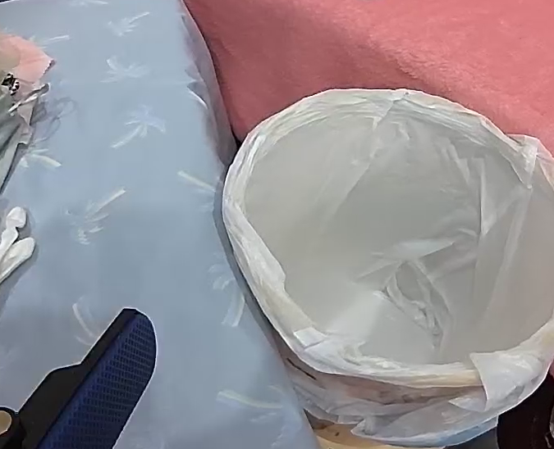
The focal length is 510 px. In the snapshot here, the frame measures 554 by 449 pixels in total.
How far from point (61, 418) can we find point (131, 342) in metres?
0.030

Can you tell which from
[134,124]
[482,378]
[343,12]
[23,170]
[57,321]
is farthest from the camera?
[343,12]

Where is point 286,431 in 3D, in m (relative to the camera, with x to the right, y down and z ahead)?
(0.002, 0.107, 0.249)

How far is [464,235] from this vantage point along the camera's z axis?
1.473ft

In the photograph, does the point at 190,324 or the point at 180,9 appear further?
the point at 180,9

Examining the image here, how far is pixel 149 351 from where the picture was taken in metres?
0.116

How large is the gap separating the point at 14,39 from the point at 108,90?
0.480 ft

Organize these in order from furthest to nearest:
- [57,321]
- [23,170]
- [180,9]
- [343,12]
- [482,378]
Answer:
[180,9] > [343,12] > [23,170] > [57,321] > [482,378]

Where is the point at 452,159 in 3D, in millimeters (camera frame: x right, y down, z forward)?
(150, -55, 415)

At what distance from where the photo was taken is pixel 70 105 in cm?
40.8

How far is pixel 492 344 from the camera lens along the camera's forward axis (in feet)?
1.337

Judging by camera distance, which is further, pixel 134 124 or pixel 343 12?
pixel 343 12

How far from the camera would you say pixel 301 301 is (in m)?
0.506

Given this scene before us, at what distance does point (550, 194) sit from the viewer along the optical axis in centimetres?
34.0

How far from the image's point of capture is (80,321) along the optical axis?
28.4 centimetres

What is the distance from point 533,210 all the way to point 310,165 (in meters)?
0.184

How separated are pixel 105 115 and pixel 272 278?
0.216 meters

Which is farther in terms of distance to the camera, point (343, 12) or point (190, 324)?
point (343, 12)

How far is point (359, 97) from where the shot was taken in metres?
0.391

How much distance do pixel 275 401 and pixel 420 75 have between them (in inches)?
11.56

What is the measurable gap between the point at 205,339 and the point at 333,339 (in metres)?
0.072

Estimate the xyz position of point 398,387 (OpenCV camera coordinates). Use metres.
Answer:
(0.061, 0.087, 0.255)

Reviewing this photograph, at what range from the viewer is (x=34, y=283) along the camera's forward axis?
11.69 inches
